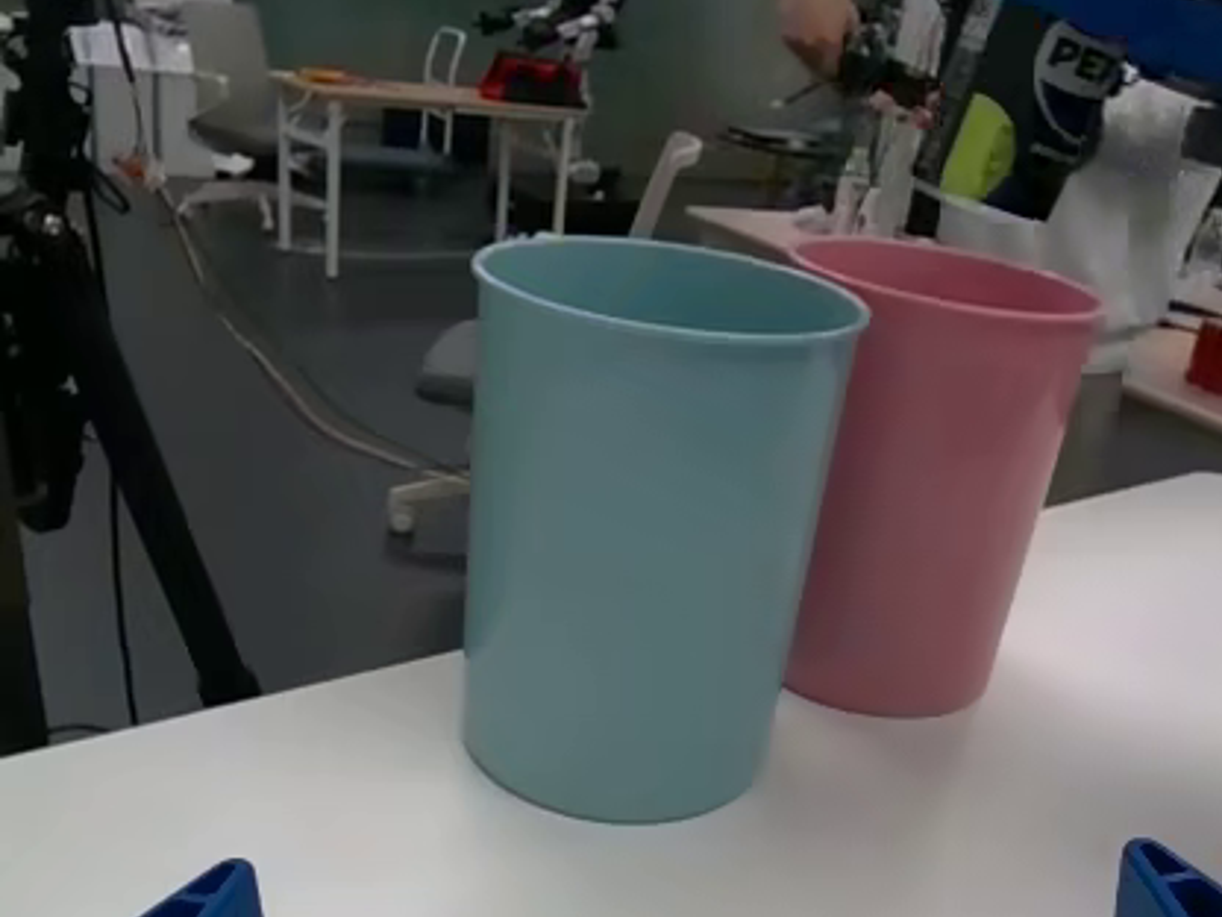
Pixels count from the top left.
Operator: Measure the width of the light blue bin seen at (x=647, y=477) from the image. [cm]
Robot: It measures about 13.0 centimeters.
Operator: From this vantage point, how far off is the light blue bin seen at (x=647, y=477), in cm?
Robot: The camera is 38.6 centimeters from the light blue bin seen at (x=647, y=477).
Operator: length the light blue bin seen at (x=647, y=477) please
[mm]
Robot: Roughly 246 millimeters.
